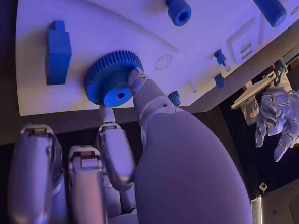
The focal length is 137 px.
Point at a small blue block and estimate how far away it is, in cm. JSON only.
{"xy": [58, 52], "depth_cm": 5.6}
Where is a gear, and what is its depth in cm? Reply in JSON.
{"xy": [113, 77], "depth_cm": 11.5}
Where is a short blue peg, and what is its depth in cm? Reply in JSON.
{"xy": [177, 10], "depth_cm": 6.5}
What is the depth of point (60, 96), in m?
0.12
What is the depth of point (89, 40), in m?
0.09
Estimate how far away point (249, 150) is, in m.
2.26
